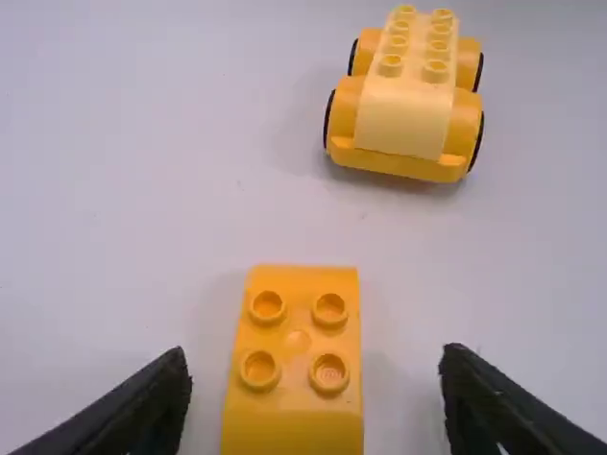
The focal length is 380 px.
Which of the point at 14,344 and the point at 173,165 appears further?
the point at 173,165

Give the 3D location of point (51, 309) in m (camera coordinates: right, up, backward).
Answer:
(-0.084, -0.027, -0.125)

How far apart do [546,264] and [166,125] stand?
0.177 meters

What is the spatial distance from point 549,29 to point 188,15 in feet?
0.820

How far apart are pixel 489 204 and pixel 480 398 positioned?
0.323ft

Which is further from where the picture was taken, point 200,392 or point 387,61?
point 387,61

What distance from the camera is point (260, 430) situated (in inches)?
3.24

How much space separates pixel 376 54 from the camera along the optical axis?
0.149 metres

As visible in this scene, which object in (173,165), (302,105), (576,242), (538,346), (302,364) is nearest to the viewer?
(302,364)

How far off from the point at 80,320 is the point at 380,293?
99 mm

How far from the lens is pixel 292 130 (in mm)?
183

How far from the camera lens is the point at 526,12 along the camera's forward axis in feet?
0.864

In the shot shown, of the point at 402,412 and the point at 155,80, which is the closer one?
the point at 402,412

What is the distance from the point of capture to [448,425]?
8.8cm

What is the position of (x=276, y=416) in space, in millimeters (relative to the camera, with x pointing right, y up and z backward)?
(-6, -42, -83)

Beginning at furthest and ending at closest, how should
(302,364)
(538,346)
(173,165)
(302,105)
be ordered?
(302,105) → (173,165) → (538,346) → (302,364)

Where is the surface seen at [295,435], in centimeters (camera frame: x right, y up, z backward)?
(-0.2, -4.6, -8.2)

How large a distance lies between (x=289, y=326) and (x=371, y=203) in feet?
0.239

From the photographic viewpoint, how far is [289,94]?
0.665ft

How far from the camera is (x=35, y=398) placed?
0.354ft

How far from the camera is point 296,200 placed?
15.4 centimetres

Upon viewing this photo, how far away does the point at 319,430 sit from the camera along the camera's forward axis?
82 mm

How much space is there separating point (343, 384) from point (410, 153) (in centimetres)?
8.9
